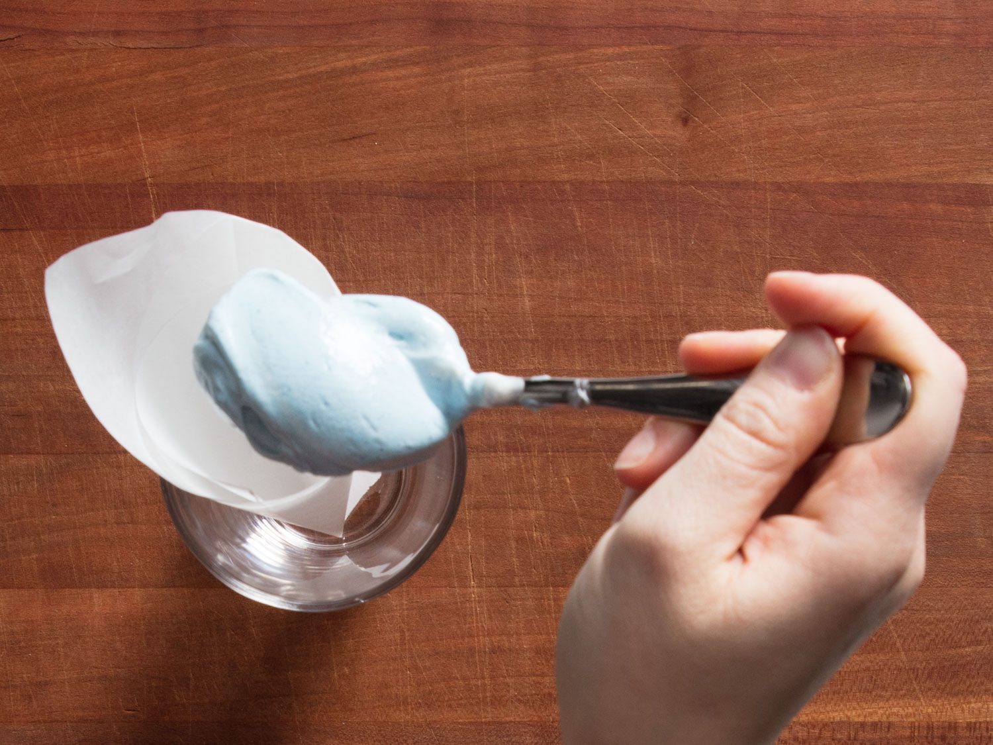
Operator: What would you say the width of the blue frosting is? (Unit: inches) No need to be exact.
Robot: 2
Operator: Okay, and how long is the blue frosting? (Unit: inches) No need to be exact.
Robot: 3
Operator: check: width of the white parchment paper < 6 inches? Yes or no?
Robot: Yes
